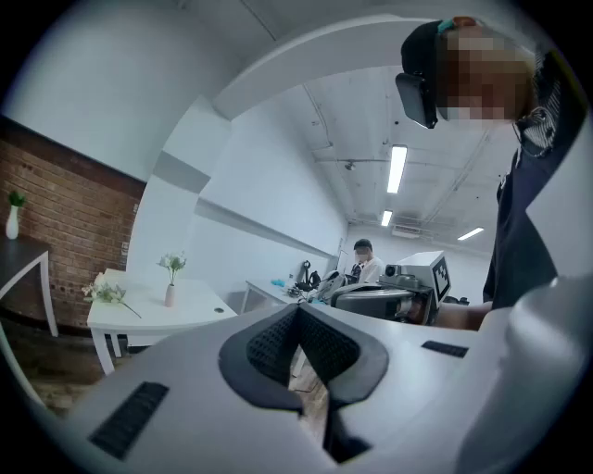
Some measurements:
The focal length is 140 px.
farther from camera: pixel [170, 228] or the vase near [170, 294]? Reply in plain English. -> As for pixel [170, 228] and the vase near [170, 294], the farther away is pixel [170, 228].
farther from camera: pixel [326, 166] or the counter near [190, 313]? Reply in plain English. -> As for pixel [326, 166] and the counter near [190, 313], the farther away is pixel [326, 166].
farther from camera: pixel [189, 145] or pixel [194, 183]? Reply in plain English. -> As for pixel [189, 145] and pixel [194, 183], the farther away is pixel [194, 183].
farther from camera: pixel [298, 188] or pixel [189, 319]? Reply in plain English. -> As for pixel [298, 188] and pixel [189, 319], the farther away is pixel [298, 188].
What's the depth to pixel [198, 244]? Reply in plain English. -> Pixel [198, 244] appears at a camera distance of 124.9 centimeters.
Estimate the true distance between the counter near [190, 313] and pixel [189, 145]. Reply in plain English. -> Taking depth into account, the counter near [190, 313] and pixel [189, 145] are 108.4 centimeters apart.
